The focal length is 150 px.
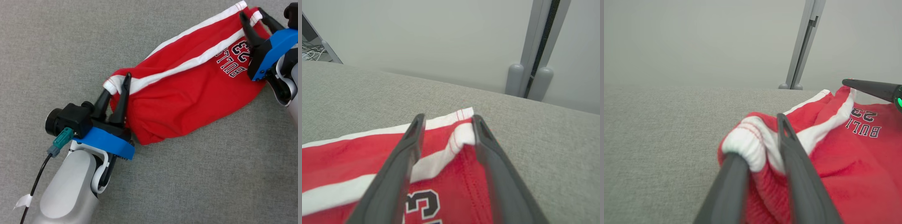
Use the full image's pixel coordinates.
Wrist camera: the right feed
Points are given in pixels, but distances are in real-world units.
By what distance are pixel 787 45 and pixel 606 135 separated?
1.759ft

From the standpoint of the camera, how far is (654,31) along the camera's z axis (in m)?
0.500

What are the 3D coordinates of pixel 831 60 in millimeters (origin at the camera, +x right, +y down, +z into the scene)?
(327, -215, 587)

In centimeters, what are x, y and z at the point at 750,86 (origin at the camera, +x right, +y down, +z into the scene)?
(-1.1, -10.7, 64.1)

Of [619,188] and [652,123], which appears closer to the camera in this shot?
[619,188]

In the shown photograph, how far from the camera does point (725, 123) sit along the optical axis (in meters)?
0.225

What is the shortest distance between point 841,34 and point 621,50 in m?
0.771

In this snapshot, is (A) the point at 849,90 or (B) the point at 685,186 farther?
(A) the point at 849,90

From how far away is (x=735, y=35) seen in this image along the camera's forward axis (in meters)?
0.515

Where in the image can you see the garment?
[861,162]

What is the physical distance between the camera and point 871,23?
1.645ft

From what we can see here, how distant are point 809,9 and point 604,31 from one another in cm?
65.6

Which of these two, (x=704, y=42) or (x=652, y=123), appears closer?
(x=652, y=123)

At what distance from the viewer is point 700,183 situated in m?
0.155

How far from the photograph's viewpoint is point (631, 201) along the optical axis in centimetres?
14.0

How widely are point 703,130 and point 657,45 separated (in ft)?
1.542

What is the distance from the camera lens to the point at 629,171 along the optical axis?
6.36 inches

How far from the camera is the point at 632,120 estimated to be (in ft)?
0.722
